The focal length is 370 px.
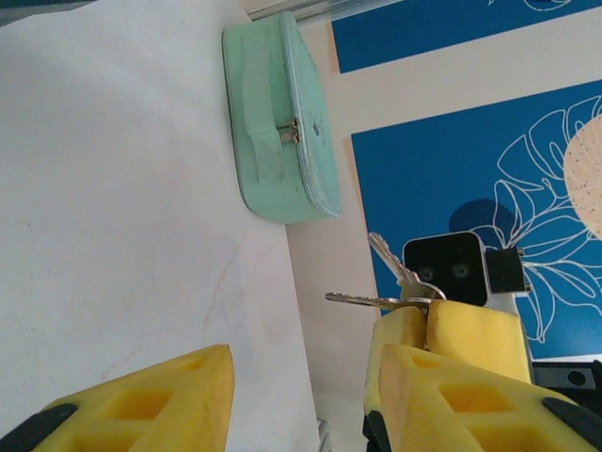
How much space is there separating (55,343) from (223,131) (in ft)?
0.985

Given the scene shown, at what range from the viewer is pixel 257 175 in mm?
440

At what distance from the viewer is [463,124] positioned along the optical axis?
2.031 ft

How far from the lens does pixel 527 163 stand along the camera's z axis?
0.599 m

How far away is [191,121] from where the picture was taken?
0.360 m

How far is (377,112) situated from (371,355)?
1.909 feet

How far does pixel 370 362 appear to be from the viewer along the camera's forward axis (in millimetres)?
129

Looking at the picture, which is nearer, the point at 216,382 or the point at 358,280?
the point at 216,382

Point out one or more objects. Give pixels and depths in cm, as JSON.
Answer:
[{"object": "pale table", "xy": [113, 188], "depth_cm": 24.0}]

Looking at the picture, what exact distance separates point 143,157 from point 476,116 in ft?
1.800

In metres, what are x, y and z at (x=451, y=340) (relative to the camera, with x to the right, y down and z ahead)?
(0.045, 0.034, 0.109)

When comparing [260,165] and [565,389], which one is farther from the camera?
[260,165]

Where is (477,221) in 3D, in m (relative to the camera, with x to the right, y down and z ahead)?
(0.293, -0.006, 0.613)

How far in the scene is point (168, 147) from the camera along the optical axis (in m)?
0.313

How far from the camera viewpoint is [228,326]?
36.3cm

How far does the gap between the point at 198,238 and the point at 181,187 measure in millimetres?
48

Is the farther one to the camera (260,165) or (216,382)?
(260,165)

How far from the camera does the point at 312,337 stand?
65.9 centimetres
